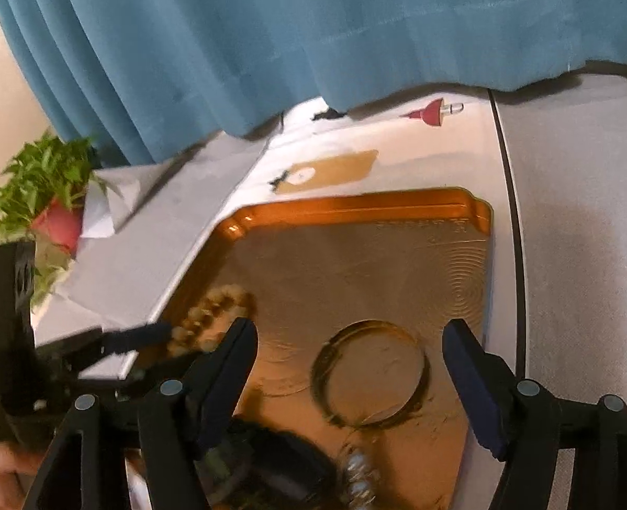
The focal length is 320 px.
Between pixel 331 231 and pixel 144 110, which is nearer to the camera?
pixel 331 231

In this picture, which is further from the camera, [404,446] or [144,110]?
[144,110]

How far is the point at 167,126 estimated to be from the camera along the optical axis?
554 mm

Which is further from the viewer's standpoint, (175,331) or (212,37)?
(212,37)

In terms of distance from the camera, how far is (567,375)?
0.11m

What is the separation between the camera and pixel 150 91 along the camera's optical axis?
1.631 feet

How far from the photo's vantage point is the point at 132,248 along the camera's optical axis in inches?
17.89

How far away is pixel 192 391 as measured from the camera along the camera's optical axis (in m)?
0.08

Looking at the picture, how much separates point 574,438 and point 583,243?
14.4cm

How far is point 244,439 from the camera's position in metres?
0.14

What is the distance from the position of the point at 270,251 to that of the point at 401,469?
0.20 meters

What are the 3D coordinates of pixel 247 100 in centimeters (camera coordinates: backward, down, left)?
(-45.1, -23.6, 10.6)

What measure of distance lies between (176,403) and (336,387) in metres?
0.11

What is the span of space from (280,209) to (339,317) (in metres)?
0.14

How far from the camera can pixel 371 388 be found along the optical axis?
0.519 ft

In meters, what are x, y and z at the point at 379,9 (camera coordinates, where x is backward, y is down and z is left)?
(-0.267, -0.263, -0.064)

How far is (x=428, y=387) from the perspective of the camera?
0.14 meters

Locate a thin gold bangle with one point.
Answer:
(371, 372)
